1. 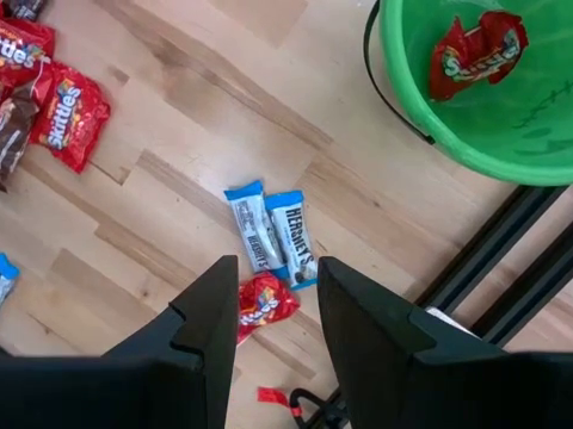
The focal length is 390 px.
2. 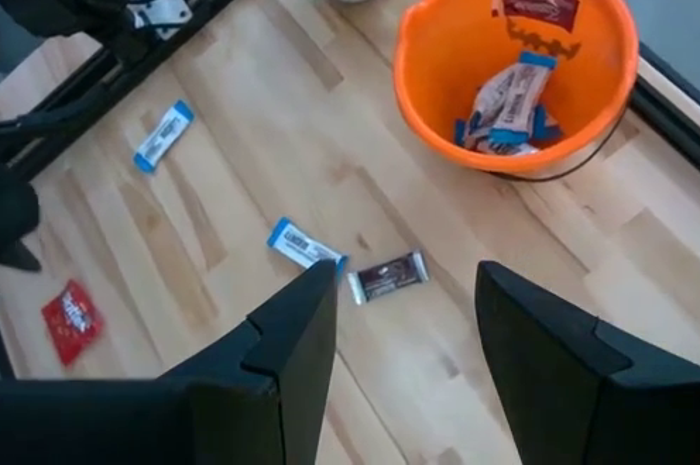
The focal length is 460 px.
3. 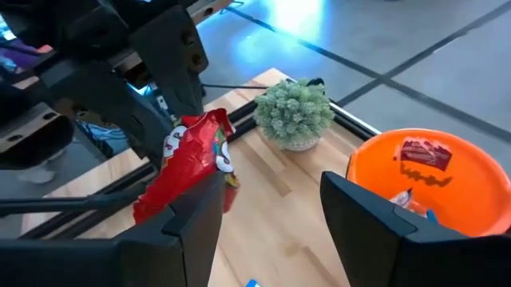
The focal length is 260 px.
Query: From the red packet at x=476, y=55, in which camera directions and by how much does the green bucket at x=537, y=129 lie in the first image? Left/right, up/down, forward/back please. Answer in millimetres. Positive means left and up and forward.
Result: [-18, -63, -37]
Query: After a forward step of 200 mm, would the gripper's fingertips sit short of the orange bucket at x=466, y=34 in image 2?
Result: yes
